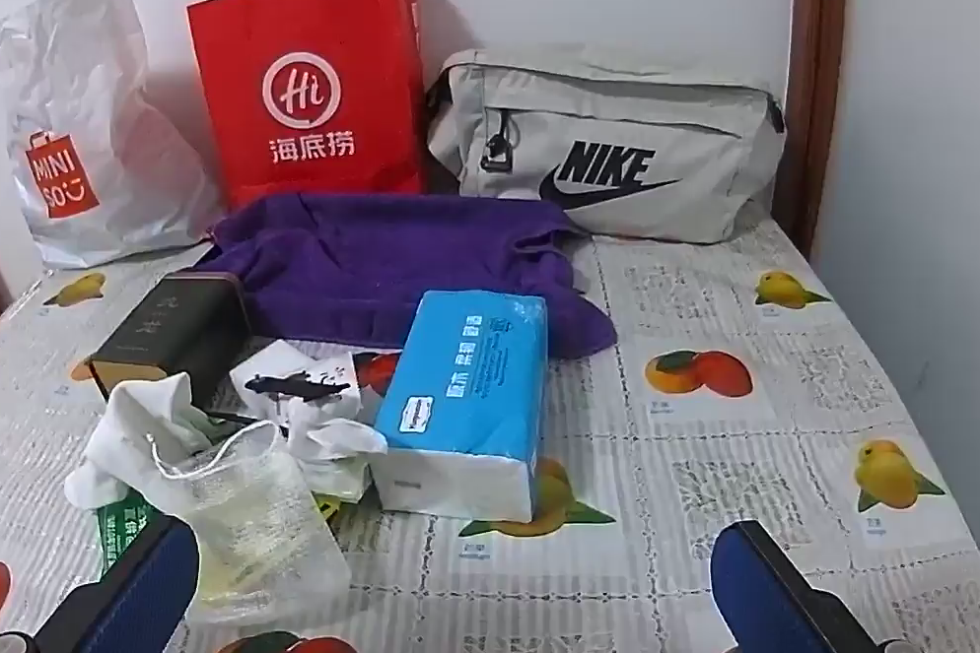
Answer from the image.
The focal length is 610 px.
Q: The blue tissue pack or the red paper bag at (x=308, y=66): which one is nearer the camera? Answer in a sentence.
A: The nearer to the camera, of the blue tissue pack and the red paper bag at (x=308, y=66), is the blue tissue pack.
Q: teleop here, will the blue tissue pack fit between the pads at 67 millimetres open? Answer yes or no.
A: No
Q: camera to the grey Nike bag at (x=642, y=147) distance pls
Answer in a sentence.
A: The grey Nike bag at (x=642, y=147) lies at roughly 554 millimetres from the camera.
